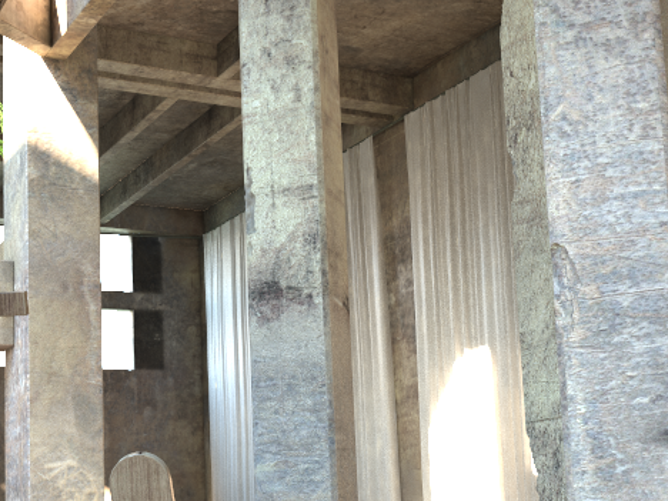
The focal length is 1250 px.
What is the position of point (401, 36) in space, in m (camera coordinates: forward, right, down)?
(19.96, 1.07, -3.33)

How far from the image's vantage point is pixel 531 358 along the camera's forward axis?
4.52 m

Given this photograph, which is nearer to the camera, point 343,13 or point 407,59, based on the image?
point 343,13

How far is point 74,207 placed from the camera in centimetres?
1051

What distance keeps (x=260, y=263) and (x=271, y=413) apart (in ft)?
1.92

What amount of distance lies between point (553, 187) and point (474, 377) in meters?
16.1

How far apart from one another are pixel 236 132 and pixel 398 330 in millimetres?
5356

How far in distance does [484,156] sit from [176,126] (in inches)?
269

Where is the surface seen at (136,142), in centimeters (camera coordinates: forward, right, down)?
(2447, -378, -205)

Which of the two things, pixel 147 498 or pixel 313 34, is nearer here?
pixel 147 498

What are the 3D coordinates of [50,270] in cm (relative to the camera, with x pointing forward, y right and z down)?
(1028, -230, 17)

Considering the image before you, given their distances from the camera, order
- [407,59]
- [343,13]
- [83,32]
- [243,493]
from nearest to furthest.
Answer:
[83,32] < [343,13] < [407,59] < [243,493]

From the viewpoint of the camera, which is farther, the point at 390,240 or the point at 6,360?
the point at 390,240

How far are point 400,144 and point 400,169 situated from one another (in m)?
0.42

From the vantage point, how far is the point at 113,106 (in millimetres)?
22516

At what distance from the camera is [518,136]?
4.70 m

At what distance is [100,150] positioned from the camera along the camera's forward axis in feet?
77.3

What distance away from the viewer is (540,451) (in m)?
4.42

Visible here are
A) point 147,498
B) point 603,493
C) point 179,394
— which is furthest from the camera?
point 179,394

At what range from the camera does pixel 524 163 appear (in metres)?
4.65

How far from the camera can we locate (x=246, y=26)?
201 inches

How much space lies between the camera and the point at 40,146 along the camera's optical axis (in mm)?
10492

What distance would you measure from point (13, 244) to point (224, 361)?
667 inches
